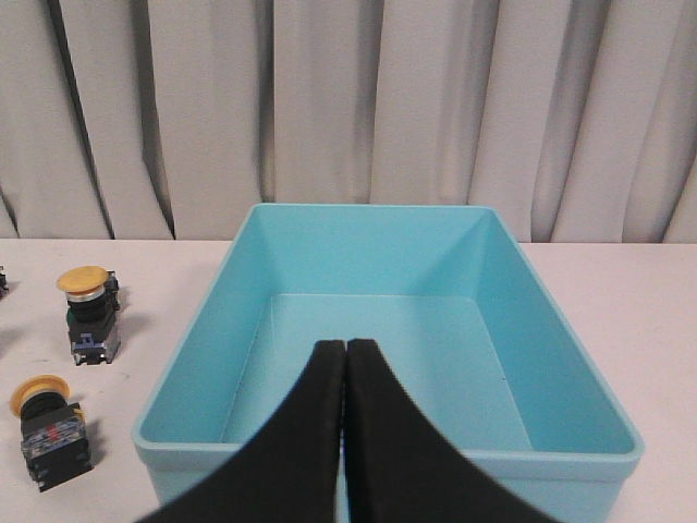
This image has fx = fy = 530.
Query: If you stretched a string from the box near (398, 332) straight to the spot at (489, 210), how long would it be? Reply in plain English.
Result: Measured point to point, the box near (398, 332) and the spot at (489, 210) are 147 millimeters apart.
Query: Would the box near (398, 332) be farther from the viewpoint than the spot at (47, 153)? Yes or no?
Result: No
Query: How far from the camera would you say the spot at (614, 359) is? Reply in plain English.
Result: In camera coordinates, the spot at (614, 359) has a depth of 488 millimeters.
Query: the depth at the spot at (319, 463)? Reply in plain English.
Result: The distance from the camera to the spot at (319, 463) comes out to 69 millimeters.
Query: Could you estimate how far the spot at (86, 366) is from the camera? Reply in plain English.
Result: Looking through the camera, the spot at (86, 366) is about 468 millimeters away.
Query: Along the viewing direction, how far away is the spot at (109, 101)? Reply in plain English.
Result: The distance from the camera to the spot at (109, 101) is 588 millimeters.
